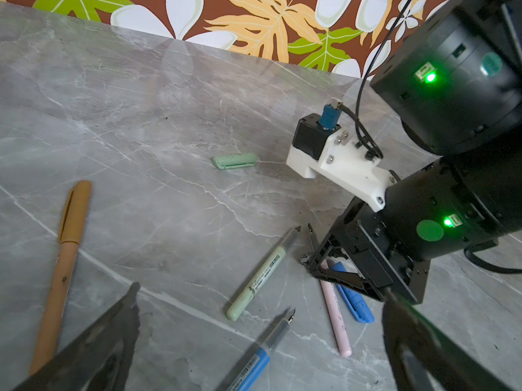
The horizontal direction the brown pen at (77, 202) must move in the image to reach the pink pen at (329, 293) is right.
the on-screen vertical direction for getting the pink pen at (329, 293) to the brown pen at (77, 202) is up
